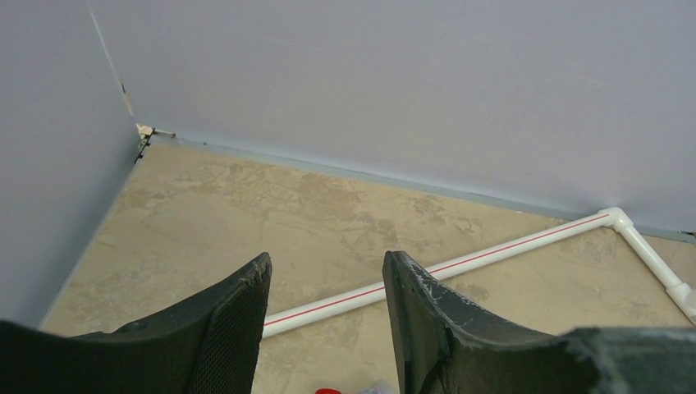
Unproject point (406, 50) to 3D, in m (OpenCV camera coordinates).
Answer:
(0.070, -0.196, 0.459)

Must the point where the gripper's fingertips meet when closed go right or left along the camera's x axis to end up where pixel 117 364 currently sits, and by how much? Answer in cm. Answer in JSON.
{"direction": "left", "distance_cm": 2.5}

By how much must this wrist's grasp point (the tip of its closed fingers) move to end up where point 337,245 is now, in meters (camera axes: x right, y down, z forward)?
(-0.017, 0.046, 0.415)

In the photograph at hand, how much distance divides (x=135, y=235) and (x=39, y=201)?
11.7cm

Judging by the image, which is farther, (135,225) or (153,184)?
(153,184)

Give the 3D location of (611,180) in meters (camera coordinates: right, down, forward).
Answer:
(0.463, -0.035, 0.627)

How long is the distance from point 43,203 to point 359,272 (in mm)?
423

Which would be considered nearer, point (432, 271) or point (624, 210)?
point (432, 271)

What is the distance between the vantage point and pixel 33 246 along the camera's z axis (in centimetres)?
42.8

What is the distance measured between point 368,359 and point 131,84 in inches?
21.56

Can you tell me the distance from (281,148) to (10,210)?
36.6 centimetres

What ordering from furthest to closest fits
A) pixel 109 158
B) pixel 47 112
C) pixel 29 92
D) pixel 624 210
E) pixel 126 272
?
pixel 624 210
pixel 109 158
pixel 126 272
pixel 47 112
pixel 29 92

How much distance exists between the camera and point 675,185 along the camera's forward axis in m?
0.622

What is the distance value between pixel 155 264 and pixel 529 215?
2.135 ft

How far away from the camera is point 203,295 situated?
9.5 cm

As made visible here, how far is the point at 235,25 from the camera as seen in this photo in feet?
1.487

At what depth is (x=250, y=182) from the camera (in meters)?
0.598

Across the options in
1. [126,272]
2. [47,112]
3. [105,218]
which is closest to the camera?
[47,112]

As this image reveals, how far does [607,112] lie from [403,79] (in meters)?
0.303

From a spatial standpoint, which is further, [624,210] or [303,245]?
[624,210]

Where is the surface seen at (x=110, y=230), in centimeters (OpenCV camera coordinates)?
(-35.0, 4.3, 50.3)

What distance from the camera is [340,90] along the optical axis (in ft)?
1.712

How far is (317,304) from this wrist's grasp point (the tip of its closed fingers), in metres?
0.353

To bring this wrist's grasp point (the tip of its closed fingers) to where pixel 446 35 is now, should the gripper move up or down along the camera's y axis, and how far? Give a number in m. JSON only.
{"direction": "up", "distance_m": 0.230}

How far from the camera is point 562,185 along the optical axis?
0.647 metres

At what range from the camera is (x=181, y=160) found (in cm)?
59.6

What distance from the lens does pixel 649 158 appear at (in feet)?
1.883
